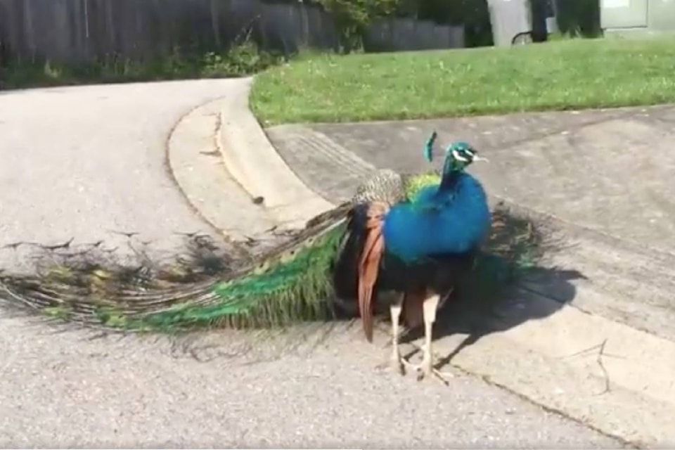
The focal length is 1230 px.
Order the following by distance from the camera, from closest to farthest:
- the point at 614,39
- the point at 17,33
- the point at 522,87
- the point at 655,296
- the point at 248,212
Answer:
1. the point at 655,296
2. the point at 248,212
3. the point at 522,87
4. the point at 614,39
5. the point at 17,33

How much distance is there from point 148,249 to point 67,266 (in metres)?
0.91

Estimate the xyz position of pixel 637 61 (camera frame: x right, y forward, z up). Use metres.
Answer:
(3.04, 12.44, 1.66)

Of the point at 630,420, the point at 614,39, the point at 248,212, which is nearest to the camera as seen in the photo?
the point at 630,420

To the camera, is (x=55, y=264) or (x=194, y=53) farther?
(x=194, y=53)

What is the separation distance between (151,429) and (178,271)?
1273 mm

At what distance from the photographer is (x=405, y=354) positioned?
5.12 metres

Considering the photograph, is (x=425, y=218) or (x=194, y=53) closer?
(x=425, y=218)

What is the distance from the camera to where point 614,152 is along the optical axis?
835cm

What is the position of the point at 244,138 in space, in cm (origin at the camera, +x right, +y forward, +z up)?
(-69, 911, 65)

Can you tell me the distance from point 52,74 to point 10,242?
13059mm

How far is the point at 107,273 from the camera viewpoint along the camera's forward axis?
5.51 metres

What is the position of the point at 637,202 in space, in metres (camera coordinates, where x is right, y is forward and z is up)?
(1.72, 7.04, 0.13)

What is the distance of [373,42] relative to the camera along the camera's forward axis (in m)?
27.6

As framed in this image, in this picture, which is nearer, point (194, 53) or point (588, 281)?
point (588, 281)

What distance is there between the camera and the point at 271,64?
22656mm

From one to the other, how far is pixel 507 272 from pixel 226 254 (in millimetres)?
1289

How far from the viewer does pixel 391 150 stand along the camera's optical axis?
8.62 meters

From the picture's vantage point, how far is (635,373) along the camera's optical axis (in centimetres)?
474

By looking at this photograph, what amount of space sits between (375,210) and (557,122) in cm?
484

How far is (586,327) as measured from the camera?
512 centimetres

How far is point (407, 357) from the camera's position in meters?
5.09

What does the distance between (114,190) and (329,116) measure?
2.15 meters
